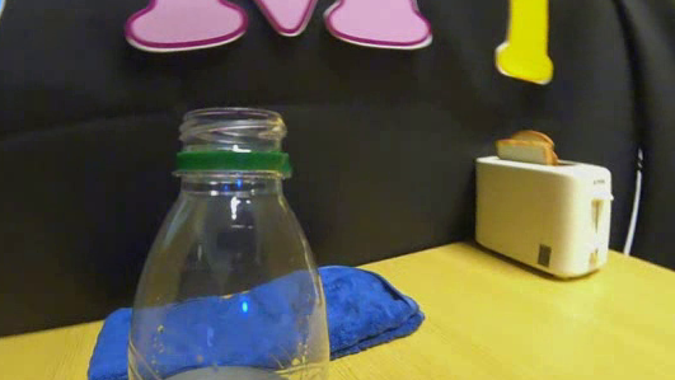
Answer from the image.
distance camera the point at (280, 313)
approximately 9.3 cm
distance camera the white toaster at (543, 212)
approximately 52.8 cm
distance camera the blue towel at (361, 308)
approximately 39.4 cm
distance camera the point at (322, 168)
approximately 48.9 cm
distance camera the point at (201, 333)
approximately 8.5 cm
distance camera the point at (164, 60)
approximately 36.2 cm
